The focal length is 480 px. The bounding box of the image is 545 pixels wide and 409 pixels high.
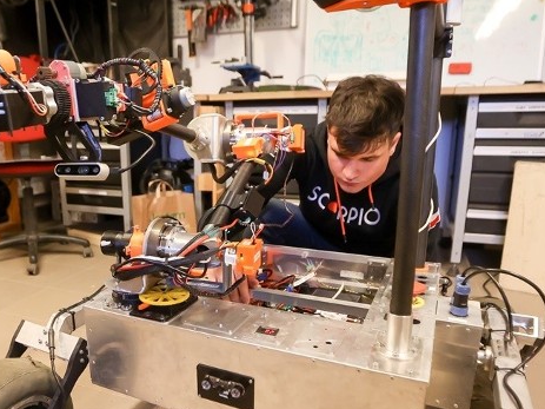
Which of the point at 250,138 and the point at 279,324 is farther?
the point at 250,138

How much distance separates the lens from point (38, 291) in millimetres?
2057

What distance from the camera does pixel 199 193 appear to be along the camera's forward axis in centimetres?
266

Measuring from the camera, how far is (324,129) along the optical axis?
1.74 metres

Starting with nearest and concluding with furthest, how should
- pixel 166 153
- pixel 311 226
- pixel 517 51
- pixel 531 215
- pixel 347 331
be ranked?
1. pixel 347 331
2. pixel 311 226
3. pixel 531 215
4. pixel 517 51
5. pixel 166 153

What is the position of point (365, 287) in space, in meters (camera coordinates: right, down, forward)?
(0.21, 0.19, 1.15)

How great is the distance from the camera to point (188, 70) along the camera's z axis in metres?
3.43

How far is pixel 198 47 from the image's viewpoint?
3453mm

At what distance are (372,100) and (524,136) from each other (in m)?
1.43

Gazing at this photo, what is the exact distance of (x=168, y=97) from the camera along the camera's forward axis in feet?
2.88

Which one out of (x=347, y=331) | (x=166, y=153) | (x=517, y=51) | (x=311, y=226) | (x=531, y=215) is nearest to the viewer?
(x=347, y=331)

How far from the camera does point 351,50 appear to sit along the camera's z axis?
3.14m

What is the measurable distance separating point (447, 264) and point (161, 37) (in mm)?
2383

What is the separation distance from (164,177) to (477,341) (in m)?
2.25

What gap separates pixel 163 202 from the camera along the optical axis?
8.90 ft

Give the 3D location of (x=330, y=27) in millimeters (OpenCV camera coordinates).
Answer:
(329, -1082, 3156)

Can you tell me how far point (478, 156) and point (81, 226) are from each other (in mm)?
2462

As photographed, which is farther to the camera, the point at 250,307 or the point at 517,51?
the point at 517,51

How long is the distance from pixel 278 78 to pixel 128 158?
1.12m

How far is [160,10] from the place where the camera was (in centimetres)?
338

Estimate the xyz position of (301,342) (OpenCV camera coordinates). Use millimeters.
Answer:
(41, 205, 715)

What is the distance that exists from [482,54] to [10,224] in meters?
3.08

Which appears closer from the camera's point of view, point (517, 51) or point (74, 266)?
point (74, 266)
